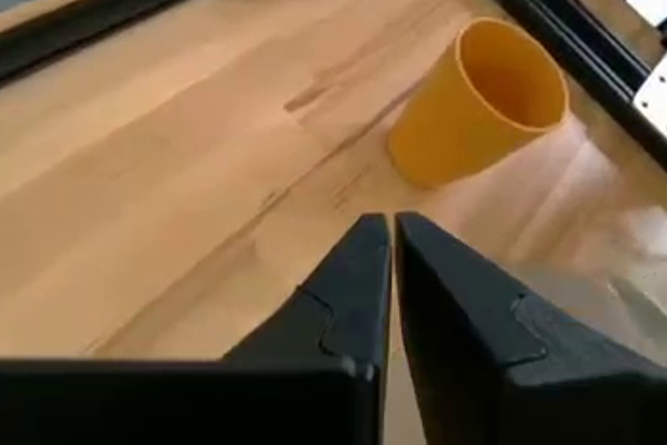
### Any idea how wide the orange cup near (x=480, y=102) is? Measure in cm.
6.7

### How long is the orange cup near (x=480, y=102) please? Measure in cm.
12.3

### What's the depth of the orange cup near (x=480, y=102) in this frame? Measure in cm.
33.5

